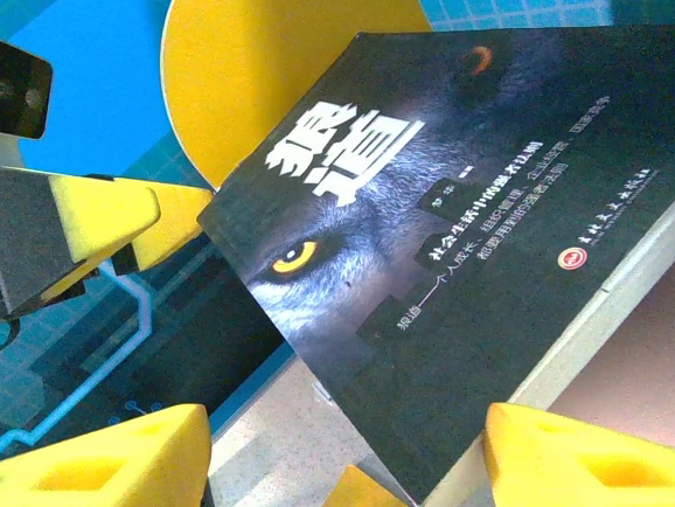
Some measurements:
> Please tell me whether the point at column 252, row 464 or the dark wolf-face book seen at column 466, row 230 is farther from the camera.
The point at column 252, row 464, it's more distant.
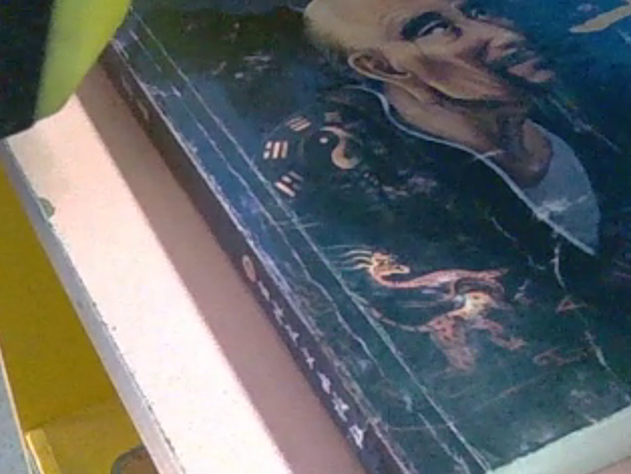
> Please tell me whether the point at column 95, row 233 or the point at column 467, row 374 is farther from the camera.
The point at column 95, row 233, it's more distant.
